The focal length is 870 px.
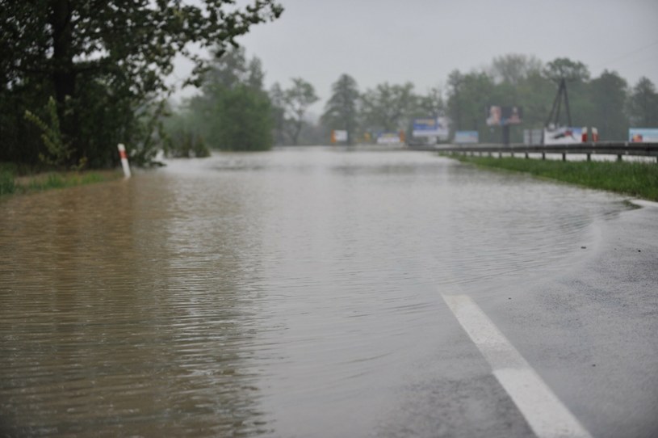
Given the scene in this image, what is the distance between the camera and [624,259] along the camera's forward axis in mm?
8094

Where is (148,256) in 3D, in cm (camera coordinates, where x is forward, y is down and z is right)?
(874, 38, -181)

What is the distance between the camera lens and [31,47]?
25.8 metres

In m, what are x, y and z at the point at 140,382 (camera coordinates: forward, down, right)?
(4.13, 0.77, -0.90)

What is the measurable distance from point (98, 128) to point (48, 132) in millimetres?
2664

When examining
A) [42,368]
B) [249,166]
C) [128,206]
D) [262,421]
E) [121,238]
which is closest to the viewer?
[262,421]

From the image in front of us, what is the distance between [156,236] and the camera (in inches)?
421

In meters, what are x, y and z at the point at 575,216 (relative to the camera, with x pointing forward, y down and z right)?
(12.45, -0.03, 3.52)

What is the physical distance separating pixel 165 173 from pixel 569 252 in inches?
986

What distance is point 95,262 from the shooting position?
8.35 metres

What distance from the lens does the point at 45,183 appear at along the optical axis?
2164 cm

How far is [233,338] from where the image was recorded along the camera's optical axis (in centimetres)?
504

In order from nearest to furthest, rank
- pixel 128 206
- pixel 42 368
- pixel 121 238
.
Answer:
pixel 42 368 < pixel 121 238 < pixel 128 206

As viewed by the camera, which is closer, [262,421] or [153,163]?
[262,421]

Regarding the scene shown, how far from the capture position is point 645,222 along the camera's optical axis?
36.6 ft

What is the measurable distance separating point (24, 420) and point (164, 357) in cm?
109

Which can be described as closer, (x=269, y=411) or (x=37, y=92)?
(x=269, y=411)

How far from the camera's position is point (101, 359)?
459 centimetres

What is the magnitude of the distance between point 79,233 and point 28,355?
6.54 metres

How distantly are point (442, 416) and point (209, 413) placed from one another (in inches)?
38.3

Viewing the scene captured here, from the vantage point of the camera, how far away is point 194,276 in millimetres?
7410

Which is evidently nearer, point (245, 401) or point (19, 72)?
point (245, 401)

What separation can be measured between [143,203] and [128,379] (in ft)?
41.2
